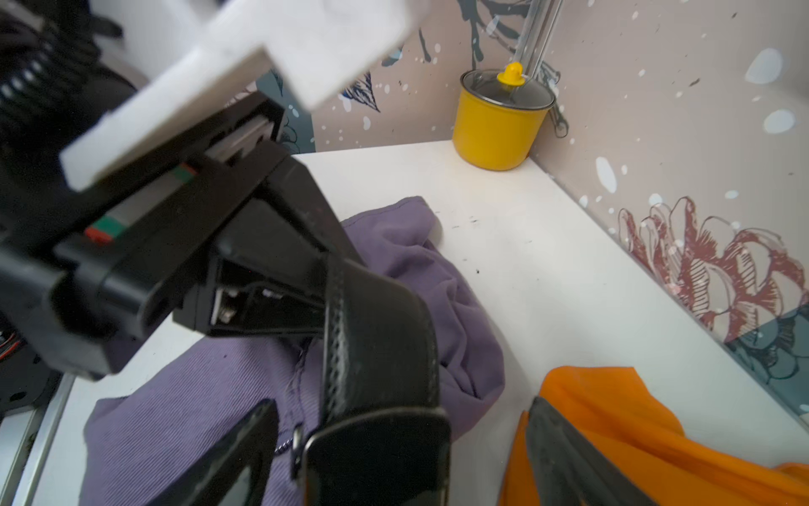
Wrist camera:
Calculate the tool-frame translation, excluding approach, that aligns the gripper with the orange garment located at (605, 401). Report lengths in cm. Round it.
right 20 / down 16
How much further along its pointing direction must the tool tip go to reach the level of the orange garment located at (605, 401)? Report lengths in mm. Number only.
129
